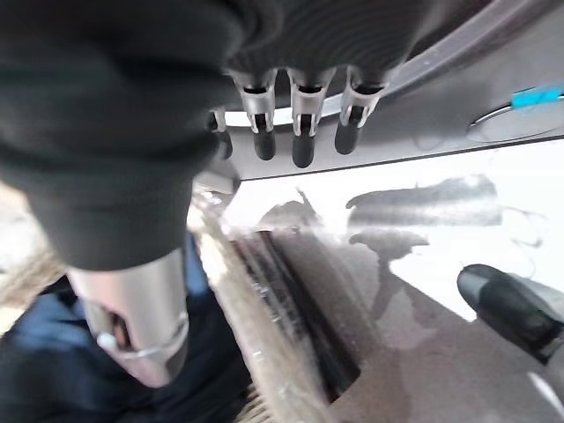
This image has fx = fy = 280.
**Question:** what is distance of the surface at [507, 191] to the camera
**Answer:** 42.9 centimetres.

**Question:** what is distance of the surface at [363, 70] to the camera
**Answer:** 8.4 centimetres.

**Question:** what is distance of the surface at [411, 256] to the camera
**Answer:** 49.0 centimetres.

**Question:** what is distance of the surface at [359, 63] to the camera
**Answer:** 7.6 centimetres.

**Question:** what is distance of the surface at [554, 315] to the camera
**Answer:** 34.7 centimetres.

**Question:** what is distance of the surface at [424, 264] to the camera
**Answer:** 47.6 centimetres.

